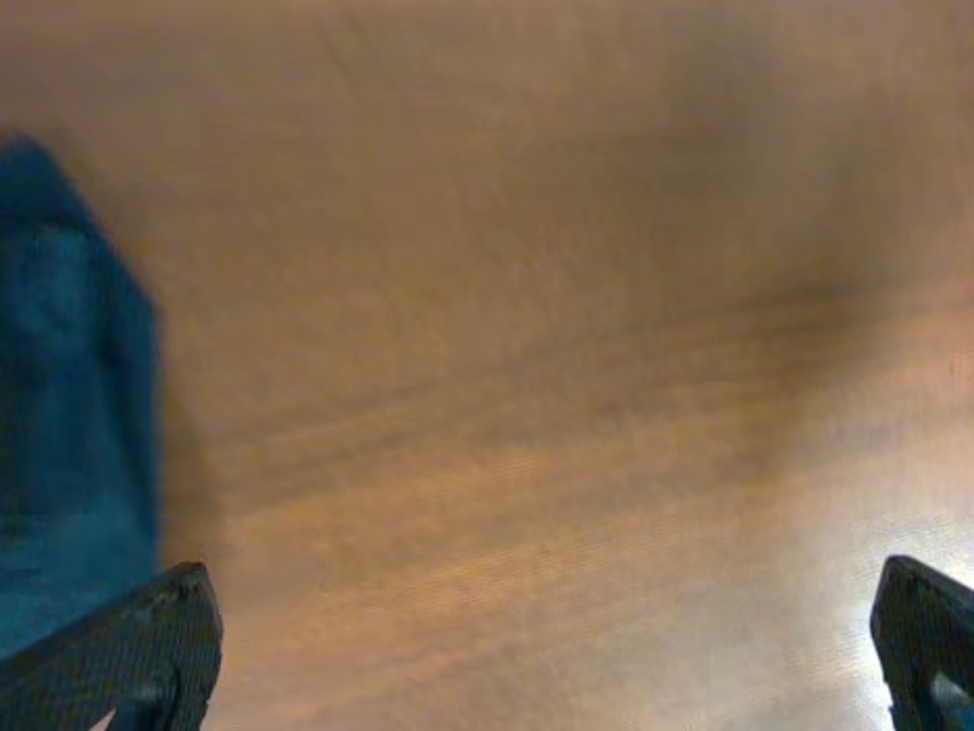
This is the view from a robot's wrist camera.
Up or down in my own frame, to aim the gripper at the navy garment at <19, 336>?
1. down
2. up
1. down
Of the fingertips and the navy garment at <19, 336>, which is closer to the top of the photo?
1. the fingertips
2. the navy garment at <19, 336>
2. the navy garment at <19, 336>
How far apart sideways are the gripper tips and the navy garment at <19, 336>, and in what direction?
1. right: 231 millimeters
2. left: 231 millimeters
2. left: 231 millimeters
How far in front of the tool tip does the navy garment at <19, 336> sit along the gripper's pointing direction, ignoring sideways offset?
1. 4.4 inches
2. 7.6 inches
2. 7.6 inches
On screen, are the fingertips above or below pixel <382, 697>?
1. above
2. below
1. above
